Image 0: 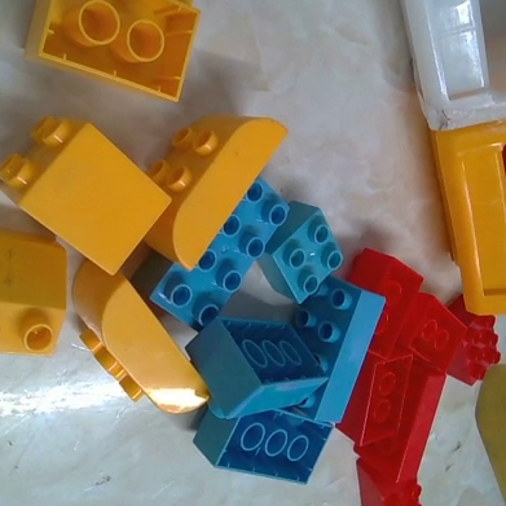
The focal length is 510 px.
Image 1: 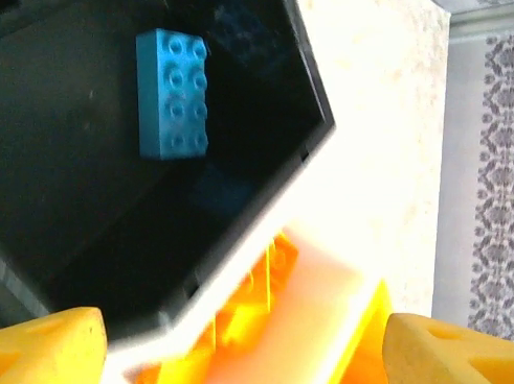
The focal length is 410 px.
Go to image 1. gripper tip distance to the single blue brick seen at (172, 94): 6 inches
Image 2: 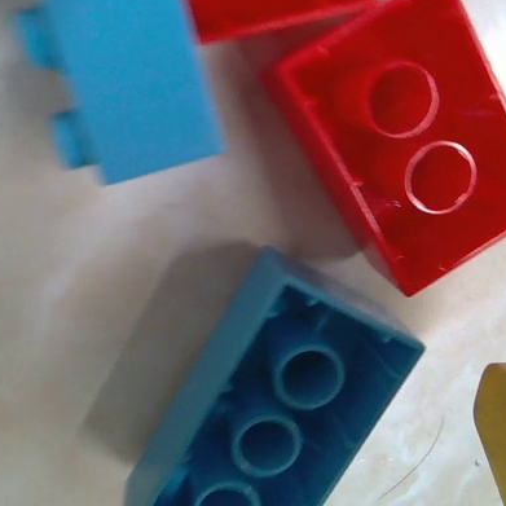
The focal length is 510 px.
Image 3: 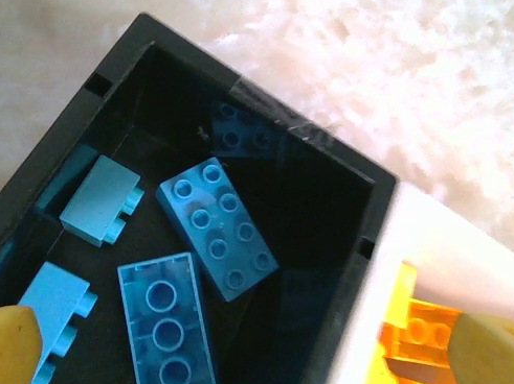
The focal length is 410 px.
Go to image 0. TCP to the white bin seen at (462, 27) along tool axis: 7 inches
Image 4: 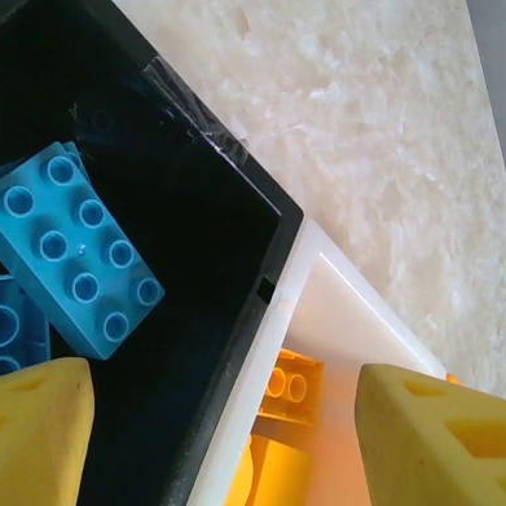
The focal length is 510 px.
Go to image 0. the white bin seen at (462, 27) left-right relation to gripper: Right
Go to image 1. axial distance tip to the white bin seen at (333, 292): 6 inches
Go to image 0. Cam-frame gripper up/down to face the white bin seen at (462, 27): Up
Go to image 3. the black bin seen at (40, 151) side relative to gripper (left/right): Left
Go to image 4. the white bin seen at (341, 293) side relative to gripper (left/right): Right
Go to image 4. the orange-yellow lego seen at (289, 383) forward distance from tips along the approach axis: 4 inches
